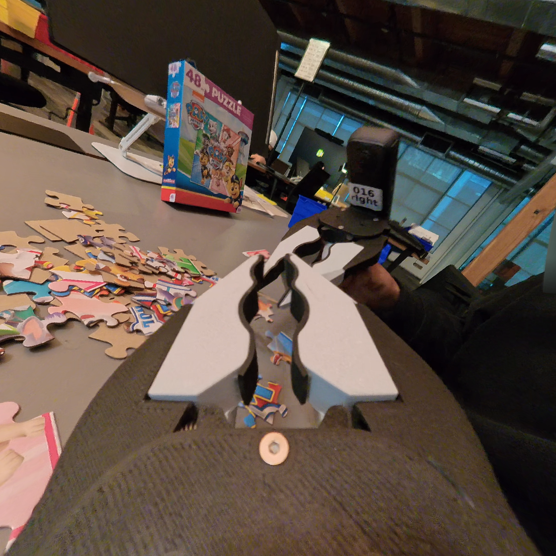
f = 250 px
Quick one: the grey table @ x=181, y=228 nearer the lens than the puzzle box @ x=207, y=139? Answer yes or no. Answer: Yes
Any idea how far the grey table @ x=181, y=228 is from point x=320, y=54? Tell me briefly. Answer: That's roughly 291.7cm.
Estimate how far the puzzle box @ x=207, y=139 lies from point x=258, y=84 in the physical scene. Tell me briefly. Answer: Approximately 27.9cm.
how much deeper in the frame is point x=320, y=54 than point x=258, y=84
Tell me briefly. Answer: Around 177.5cm deeper.
